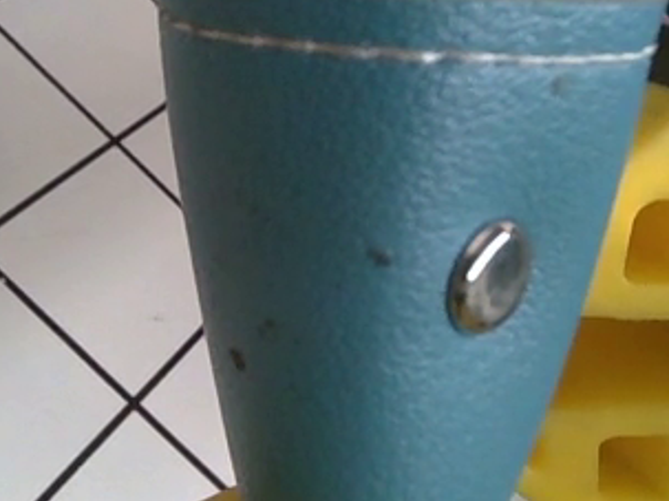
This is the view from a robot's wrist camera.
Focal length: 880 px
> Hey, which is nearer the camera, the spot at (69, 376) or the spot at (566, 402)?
spot at (566, 402)
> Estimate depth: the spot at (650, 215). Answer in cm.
10.3
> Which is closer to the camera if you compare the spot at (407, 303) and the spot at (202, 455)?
spot at (407, 303)
